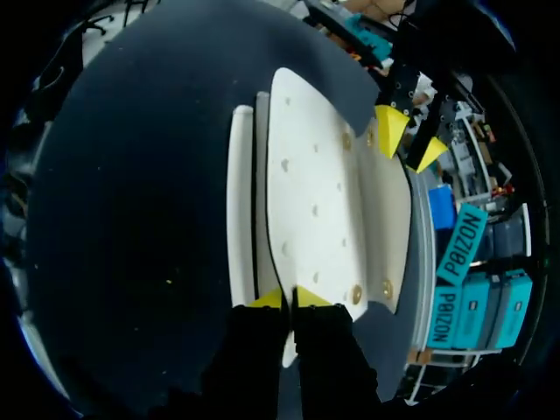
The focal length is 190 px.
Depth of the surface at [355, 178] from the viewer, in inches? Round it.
7 in or so.

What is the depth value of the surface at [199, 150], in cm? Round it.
Approximately 12 cm.

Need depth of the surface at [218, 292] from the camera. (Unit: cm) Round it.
It's 12 cm away.

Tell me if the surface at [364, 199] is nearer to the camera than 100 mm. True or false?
false

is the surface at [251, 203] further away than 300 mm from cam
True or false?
false

